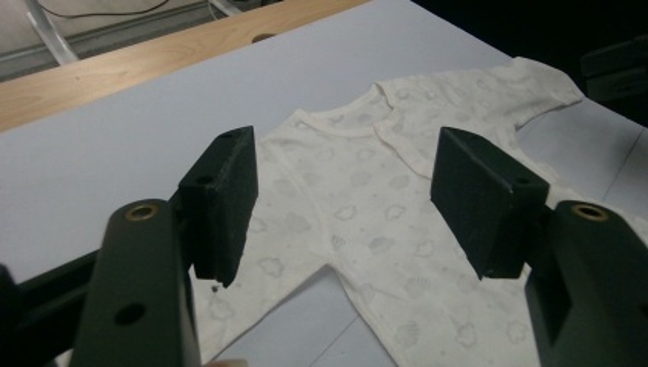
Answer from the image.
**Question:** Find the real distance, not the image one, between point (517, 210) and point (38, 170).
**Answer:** Estimated: 320 mm.

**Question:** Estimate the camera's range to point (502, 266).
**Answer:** Estimated at 85 mm.

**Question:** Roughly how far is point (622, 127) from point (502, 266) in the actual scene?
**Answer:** Roughly 444 mm in a straight line.

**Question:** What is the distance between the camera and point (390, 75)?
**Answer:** Maybe 397 mm.

